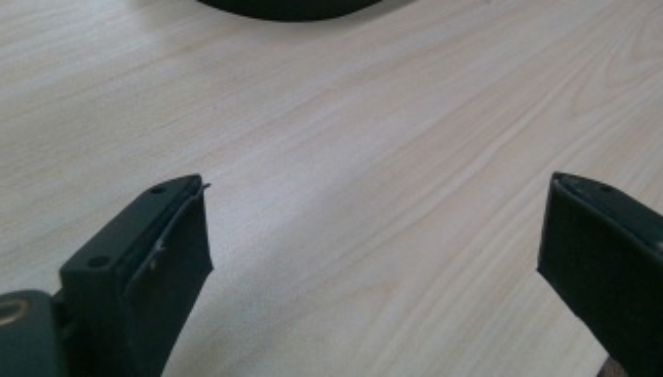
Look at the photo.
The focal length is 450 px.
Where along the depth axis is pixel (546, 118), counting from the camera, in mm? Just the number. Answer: 217
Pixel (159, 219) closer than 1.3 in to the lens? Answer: no
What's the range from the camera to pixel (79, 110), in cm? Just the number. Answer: 15.4
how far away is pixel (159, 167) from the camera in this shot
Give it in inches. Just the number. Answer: 6.0
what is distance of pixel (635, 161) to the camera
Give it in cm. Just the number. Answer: 22.0
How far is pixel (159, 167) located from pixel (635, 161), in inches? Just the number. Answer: 8.7
